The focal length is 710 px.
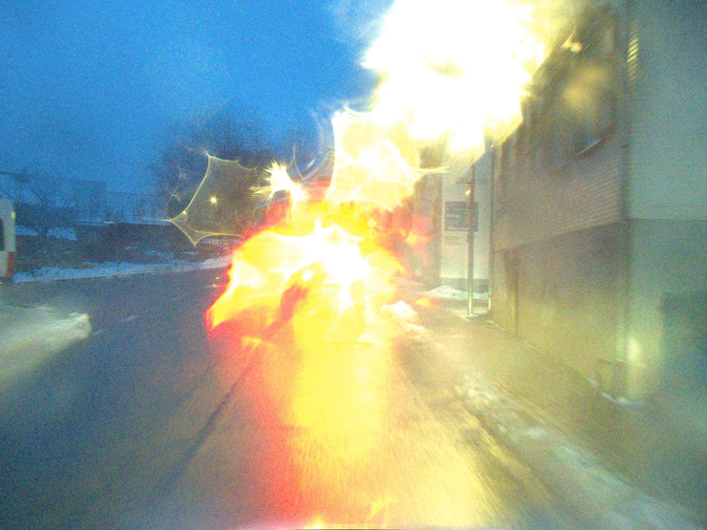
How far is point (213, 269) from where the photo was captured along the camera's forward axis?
42392 mm

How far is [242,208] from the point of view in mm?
54724

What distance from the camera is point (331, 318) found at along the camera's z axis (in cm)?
1735

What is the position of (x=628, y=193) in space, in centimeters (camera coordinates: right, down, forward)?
(289, -71, 751)

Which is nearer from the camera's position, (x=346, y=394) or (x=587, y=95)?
(x=346, y=394)

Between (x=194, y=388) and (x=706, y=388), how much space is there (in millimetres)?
5636

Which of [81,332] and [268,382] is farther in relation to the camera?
[81,332]

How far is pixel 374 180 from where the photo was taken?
185ft

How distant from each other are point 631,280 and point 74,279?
33.7 m

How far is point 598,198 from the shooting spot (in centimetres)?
877

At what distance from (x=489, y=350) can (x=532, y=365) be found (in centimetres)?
132

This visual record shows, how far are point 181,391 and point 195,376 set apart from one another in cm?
93

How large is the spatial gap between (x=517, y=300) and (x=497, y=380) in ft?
19.2

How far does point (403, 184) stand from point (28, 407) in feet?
142

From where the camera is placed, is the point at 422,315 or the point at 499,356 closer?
the point at 499,356

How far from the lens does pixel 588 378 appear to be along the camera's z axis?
8.72 m

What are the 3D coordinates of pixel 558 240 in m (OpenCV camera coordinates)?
(3.01, -0.35, 10.51)

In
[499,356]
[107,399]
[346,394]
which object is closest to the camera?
[107,399]

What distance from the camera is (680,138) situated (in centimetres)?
745

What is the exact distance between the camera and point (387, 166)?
2077 inches

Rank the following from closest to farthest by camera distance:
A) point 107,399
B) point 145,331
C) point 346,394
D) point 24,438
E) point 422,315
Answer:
point 24,438, point 107,399, point 346,394, point 145,331, point 422,315

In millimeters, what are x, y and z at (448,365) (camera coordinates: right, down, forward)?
(1348, 1356, 10167)

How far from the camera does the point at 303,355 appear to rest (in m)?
11.2
